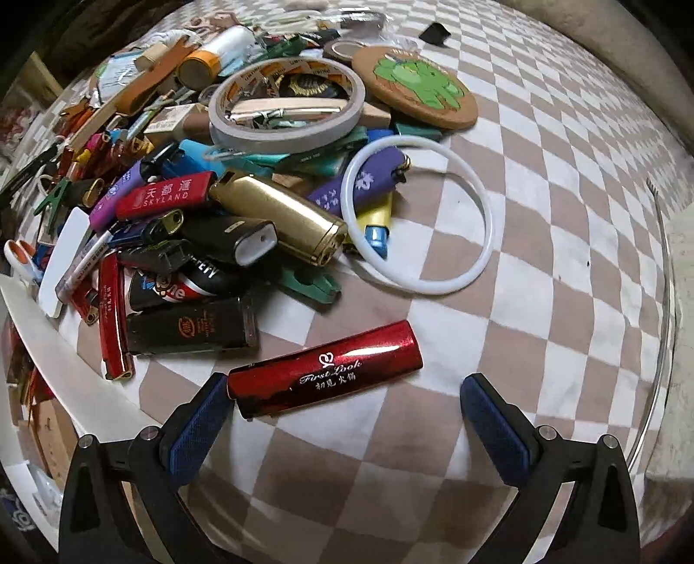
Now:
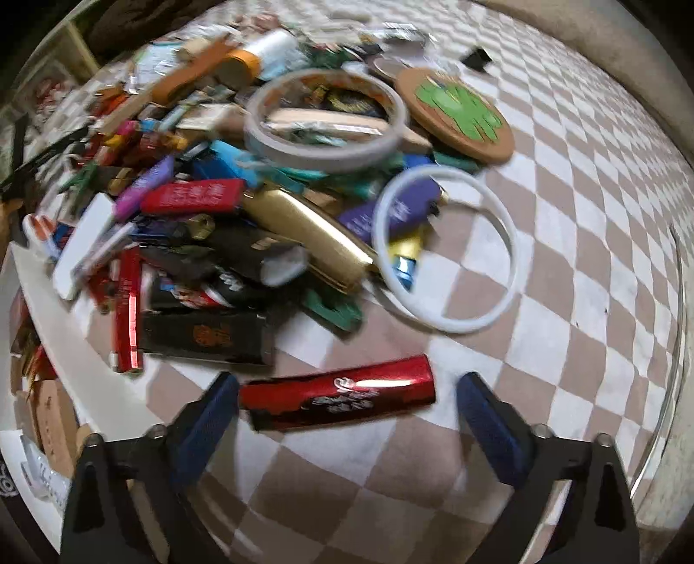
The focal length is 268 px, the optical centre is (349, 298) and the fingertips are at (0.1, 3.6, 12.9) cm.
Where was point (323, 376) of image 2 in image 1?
[308, 354]
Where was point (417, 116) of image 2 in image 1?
[377, 91]
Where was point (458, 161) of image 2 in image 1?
[421, 130]
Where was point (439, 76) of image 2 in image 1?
[396, 52]
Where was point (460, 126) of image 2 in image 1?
[421, 97]
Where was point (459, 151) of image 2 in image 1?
[422, 120]
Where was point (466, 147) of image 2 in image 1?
[429, 116]
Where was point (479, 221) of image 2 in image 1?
[448, 185]
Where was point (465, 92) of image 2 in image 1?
[424, 66]
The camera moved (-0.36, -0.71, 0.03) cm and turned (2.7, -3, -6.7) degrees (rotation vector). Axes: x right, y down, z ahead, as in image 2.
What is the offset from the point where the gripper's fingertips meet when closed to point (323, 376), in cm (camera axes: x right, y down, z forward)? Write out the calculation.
Match in image 1: (308, 354)
Lens distortion: too large to triangulate
Estimated depth ≈ 10.3 cm
Right of the camera = (x − centre x) × depth / focal length = (323 − 349) × 10.3 / 268 = -1.0 cm
Down from the camera = (y − centre y) × depth / focal length = (376 − 298) × 10.3 / 268 = 3.0 cm
Offset = (right, down, depth) − fingertips = (-1.0, 3.0, 10.3) − (0.1, 3.6, 12.9) = (-1.1, -0.6, -2.6) cm
Is that point where the fingertips would close? maybe
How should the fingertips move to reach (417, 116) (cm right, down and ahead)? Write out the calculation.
Match in image 1: (377, 91)
Lens distortion: too large to triangulate
Estimated depth ≈ 13.5 cm
Right of the camera ≈ 4.3 cm
Down from the camera ≈ -11.4 cm
Offset = (right, down, depth) − fingertips = (4.3, -11.4, 13.5) − (0.1, 3.6, 12.9) = (4.2, -15.0, 0.6) cm
Is that point where the fingertips would close? no
